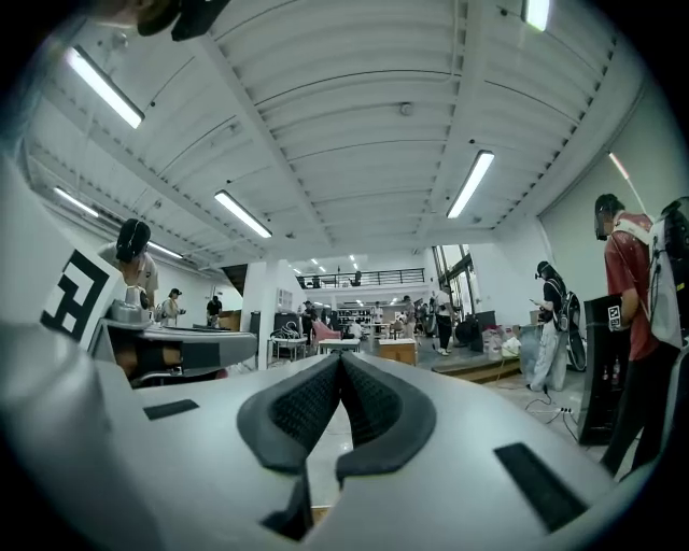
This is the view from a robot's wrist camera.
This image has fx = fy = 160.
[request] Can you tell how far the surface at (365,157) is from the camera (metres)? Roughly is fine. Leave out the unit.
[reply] 1.6
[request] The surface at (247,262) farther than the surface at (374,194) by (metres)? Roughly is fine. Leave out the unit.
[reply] 1.7
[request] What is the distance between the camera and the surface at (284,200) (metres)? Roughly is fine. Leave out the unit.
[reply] 2.3
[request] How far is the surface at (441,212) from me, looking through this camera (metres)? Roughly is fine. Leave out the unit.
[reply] 2.4
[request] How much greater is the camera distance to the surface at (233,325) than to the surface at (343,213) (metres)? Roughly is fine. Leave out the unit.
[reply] 0.9
